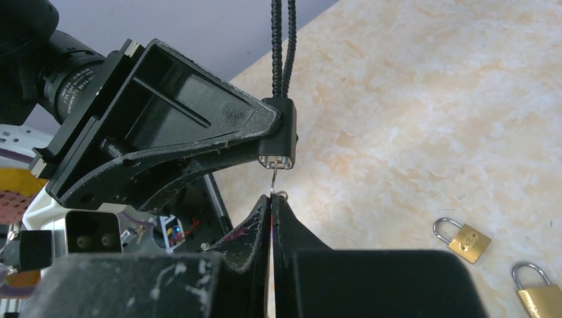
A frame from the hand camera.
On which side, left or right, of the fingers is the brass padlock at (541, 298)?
Measured against the claw, the brass padlock at (541, 298) lies right.
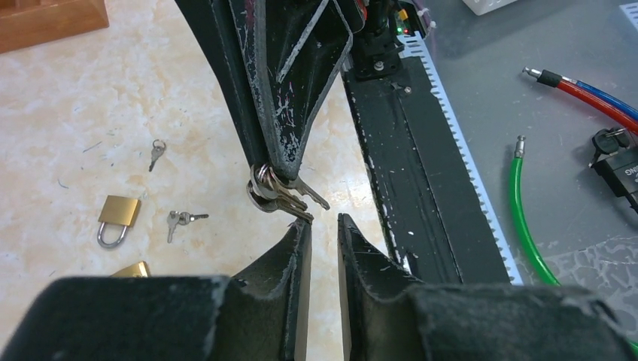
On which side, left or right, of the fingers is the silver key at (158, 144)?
Measured against the claw, the silver key at (158, 144) lies left.
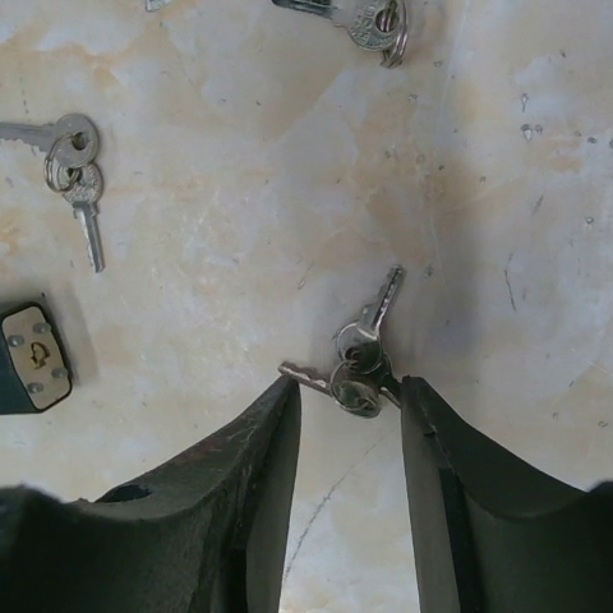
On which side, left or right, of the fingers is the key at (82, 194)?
Measured against the claw, the key at (82, 194) lies left.
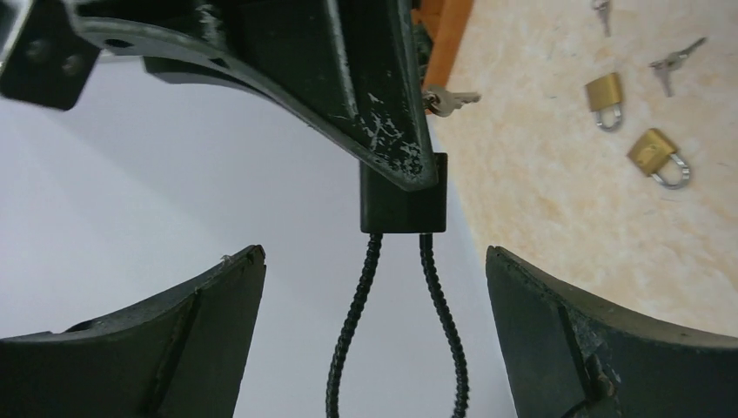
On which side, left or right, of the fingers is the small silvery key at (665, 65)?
Measured against the claw, the small silvery key at (665, 65) lies right.
